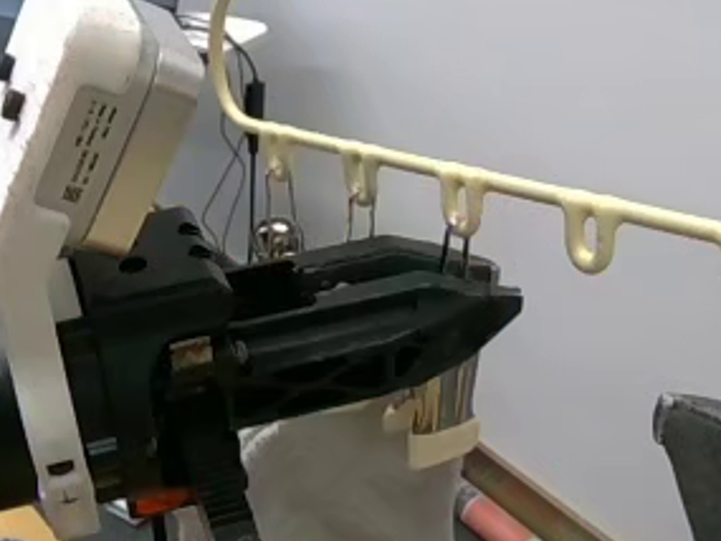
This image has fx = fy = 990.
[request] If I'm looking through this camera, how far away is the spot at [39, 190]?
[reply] Approx. 164 millimeters
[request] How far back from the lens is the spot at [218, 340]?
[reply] Approx. 204 millimeters
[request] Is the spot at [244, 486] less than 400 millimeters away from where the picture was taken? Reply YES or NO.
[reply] YES
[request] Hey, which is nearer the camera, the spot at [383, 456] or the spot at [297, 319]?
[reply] The spot at [297, 319]
